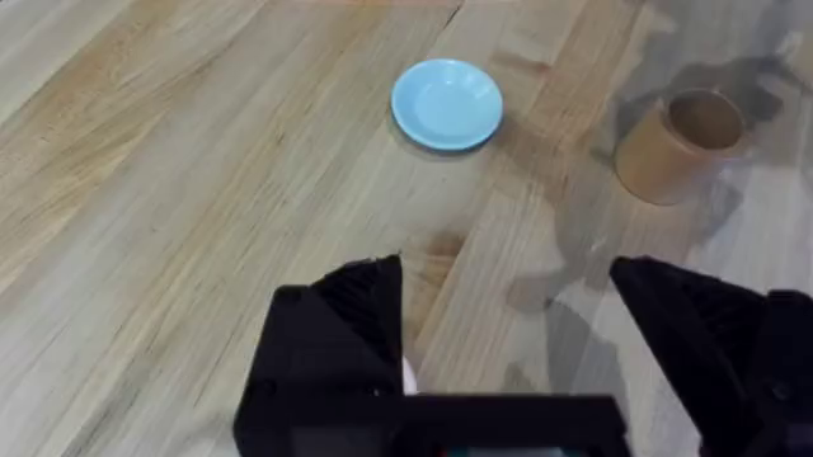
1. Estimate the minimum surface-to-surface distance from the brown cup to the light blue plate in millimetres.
82
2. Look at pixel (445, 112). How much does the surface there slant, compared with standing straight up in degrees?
89
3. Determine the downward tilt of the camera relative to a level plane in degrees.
66
